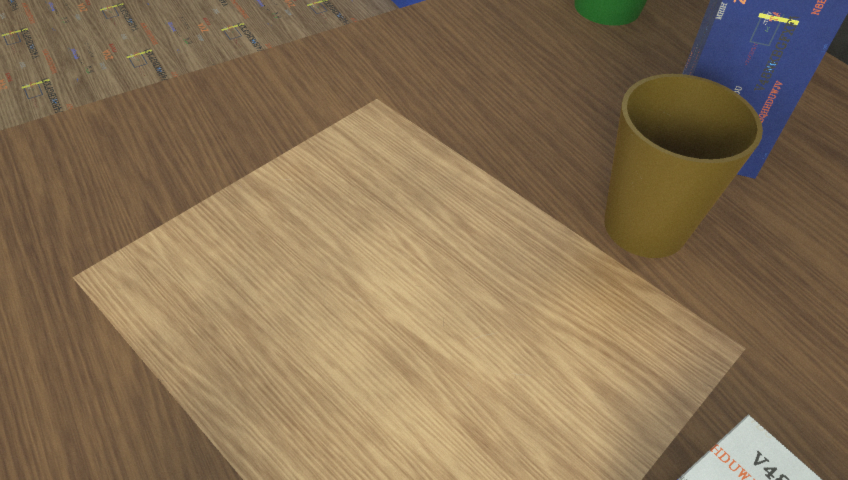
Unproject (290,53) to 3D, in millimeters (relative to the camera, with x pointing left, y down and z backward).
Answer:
(116, -162, -594)

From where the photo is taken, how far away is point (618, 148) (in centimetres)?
41.7

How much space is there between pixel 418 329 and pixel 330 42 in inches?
12.14

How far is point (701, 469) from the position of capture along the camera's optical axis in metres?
0.321

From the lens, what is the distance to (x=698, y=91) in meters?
0.427

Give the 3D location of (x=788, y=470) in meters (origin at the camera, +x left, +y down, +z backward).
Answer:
(-0.171, 0.108, -0.322)

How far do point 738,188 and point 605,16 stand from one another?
0.720 feet

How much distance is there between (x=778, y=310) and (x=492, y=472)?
216mm

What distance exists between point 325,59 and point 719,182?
1.129ft

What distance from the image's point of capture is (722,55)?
1.471 feet

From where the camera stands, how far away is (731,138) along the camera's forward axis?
42.2cm

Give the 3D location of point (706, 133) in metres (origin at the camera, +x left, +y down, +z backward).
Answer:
(-0.181, -0.068, -0.438)

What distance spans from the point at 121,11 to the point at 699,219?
2007 millimetres

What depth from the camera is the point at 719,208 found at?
0.489 metres

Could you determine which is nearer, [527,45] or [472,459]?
[472,459]

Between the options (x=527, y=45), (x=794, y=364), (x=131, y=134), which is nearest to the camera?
(x=794, y=364)

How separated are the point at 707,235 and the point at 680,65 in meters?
0.198

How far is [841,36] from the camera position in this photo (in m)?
0.713

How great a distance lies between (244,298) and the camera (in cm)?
42.6

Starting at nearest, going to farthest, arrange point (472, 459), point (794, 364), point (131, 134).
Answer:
point (472, 459) → point (794, 364) → point (131, 134)

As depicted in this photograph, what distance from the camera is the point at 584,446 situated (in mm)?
370

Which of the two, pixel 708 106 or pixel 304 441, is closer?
pixel 304 441
